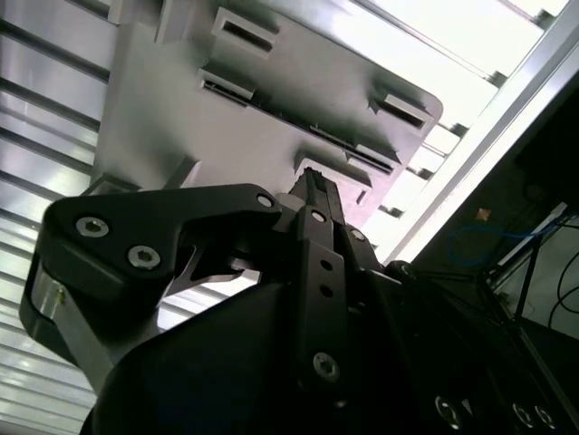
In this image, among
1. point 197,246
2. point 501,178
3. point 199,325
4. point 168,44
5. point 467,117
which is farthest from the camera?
point 501,178

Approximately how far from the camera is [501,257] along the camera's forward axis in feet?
4.015

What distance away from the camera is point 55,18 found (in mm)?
229

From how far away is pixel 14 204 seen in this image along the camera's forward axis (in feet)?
1.008

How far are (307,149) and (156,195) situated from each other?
0.180 meters

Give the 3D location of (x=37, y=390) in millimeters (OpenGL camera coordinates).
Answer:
(-324, -222, -457)

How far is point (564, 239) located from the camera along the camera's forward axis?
1130 mm

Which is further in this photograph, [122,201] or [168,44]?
[168,44]

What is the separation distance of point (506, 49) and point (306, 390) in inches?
10.10

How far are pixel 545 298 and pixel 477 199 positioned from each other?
46.3 centimetres

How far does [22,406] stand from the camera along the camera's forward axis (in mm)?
478

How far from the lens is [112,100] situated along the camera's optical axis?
251 millimetres

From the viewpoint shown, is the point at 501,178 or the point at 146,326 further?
the point at 501,178

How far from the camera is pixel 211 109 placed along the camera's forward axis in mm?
250

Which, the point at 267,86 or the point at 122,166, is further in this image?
the point at 122,166

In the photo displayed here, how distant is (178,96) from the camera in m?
0.247

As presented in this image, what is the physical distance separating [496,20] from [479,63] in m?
0.026

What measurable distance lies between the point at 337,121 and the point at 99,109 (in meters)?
0.174

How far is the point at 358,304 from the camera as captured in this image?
0.102 metres

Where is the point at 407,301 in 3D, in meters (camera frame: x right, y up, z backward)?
(0.032, -0.023, -0.098)

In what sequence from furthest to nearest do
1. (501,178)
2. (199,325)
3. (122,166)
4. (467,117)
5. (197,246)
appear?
(501,178) → (122,166) → (467,117) → (197,246) → (199,325)

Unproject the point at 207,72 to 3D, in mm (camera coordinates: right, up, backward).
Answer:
(-50, 87, -214)

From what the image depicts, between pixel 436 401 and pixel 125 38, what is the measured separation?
0.847 ft
